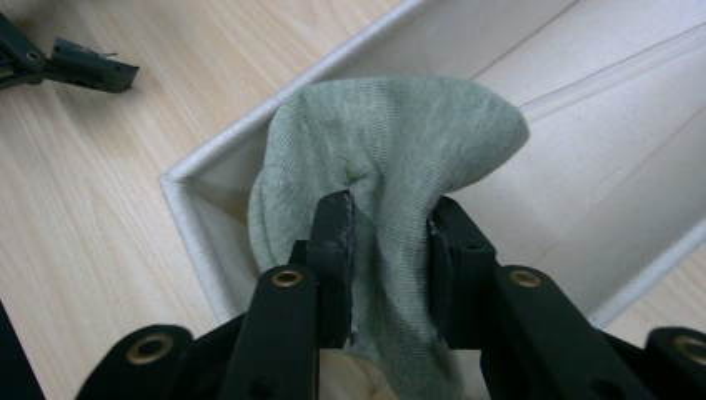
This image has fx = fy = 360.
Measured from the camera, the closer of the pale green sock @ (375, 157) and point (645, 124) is the pale green sock @ (375, 157).
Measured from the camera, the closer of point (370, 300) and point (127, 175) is point (370, 300).
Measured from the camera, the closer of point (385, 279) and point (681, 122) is point (385, 279).
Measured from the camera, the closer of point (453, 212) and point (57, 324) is point (453, 212).
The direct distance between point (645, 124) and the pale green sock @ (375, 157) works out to 188mm.
